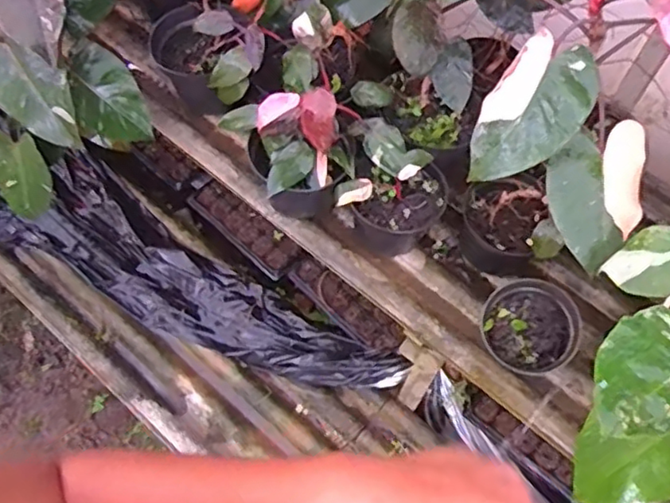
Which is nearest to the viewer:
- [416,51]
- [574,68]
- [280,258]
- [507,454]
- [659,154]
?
[574,68]

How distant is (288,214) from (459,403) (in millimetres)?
486

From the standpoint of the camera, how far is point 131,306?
1.236 m

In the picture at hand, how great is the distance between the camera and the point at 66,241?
132.9 centimetres

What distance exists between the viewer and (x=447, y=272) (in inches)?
39.32

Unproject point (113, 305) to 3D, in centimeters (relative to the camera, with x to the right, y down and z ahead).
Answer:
(-44.9, 10.9, 125.2)

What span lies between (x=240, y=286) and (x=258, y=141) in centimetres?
41.0

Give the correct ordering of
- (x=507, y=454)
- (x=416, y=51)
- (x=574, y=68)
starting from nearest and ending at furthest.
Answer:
1. (x=574, y=68)
2. (x=416, y=51)
3. (x=507, y=454)

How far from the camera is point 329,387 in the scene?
1181 millimetres

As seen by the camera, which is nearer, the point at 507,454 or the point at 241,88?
the point at 241,88

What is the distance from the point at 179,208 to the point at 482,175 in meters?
1.232

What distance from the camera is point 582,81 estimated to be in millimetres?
708

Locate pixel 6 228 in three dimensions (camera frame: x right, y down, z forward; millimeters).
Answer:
(-704, -49, 1325)

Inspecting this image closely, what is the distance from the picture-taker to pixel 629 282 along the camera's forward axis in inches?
28.07

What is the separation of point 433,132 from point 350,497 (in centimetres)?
74.7

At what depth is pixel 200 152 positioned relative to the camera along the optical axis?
1.079 m

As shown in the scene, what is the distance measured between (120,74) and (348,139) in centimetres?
37.7

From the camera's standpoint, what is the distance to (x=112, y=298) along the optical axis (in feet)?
4.109

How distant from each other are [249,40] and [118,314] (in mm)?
610

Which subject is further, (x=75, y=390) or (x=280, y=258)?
(x=75, y=390)

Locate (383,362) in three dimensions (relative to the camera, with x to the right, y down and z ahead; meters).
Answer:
(0.090, 0.208, 1.158)

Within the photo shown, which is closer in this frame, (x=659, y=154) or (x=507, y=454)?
(x=507, y=454)

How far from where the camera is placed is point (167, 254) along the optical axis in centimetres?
129.8
